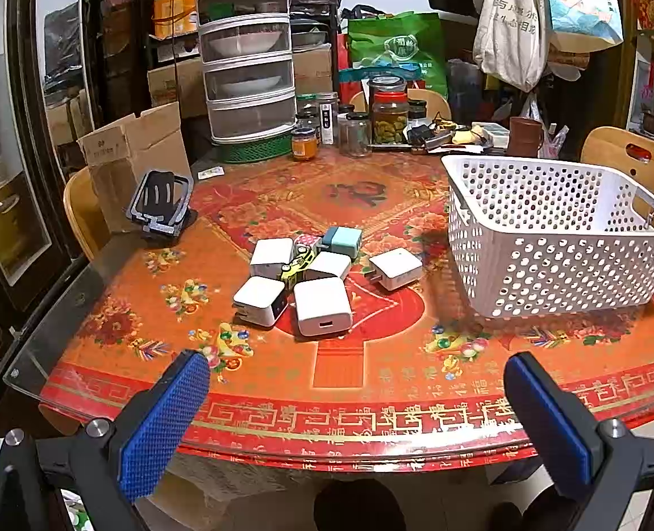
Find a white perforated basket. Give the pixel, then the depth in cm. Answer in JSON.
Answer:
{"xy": [561, 246], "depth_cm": 26.9}

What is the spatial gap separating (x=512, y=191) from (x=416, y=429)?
0.356m

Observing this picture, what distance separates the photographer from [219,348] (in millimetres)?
363

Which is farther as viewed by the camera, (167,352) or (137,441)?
(167,352)

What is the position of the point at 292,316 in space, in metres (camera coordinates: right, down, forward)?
(-0.040, 0.058, 0.397)

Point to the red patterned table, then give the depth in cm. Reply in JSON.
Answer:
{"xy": [367, 383], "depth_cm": 31.3}

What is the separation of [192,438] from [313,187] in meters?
0.541

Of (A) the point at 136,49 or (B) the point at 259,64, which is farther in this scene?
(A) the point at 136,49

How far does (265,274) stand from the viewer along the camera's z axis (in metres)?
0.431

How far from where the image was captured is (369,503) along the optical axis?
0.453 m

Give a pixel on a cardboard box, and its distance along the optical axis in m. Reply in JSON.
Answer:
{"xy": [134, 150], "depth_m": 0.524}

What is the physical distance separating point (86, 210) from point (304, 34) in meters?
0.937

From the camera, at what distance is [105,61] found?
88.5 cm

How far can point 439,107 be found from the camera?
1.198 m

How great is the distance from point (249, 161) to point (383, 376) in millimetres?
714

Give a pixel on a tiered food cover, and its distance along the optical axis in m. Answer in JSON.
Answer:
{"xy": [245, 53], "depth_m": 0.729}

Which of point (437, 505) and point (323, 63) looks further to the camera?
point (323, 63)

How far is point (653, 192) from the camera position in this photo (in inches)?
28.94

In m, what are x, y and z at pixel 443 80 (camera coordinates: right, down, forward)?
(0.463, -0.752, 1.222)

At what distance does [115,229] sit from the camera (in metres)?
0.600

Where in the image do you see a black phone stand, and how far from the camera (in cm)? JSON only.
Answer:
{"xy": [161, 205], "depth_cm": 55.5}

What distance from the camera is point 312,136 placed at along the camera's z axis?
2.677 ft
